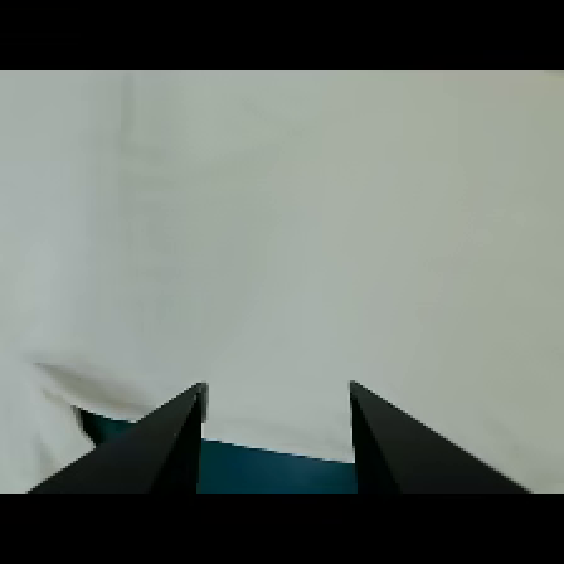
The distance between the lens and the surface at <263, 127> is 36 centimetres.
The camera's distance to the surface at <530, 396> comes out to 32 centimetres.
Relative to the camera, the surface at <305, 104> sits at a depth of 35 centimetres.
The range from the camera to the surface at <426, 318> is 34 centimetres.
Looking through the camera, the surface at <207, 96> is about 38 centimetres away.
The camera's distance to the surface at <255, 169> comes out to 37 centimetres.
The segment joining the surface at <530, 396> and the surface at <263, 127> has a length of 22 centimetres.
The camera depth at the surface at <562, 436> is 31 centimetres.
